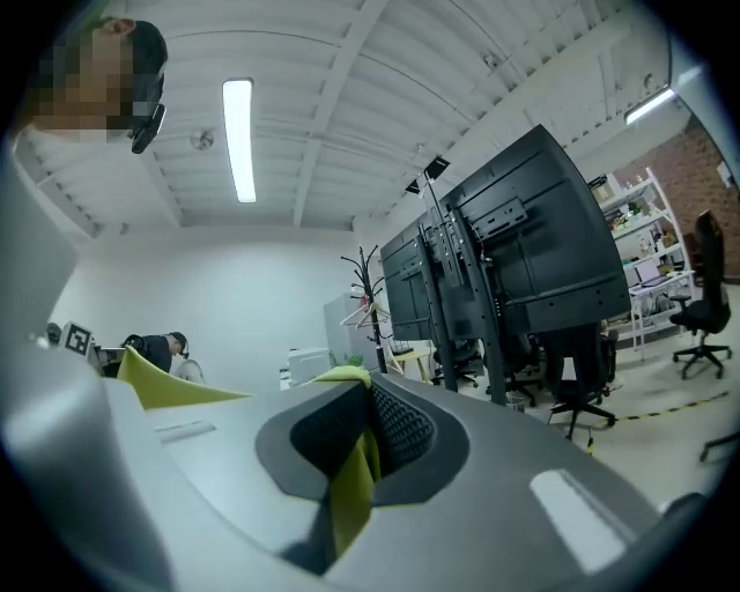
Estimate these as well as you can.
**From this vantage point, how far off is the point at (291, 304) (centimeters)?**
203.3 cm.

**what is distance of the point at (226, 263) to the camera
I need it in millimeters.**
1770 mm.

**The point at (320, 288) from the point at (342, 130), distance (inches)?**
71.1 in.

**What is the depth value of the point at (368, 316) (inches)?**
45.8 in.

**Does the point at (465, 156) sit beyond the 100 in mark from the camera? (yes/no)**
No.

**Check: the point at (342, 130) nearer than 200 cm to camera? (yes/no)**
Yes.

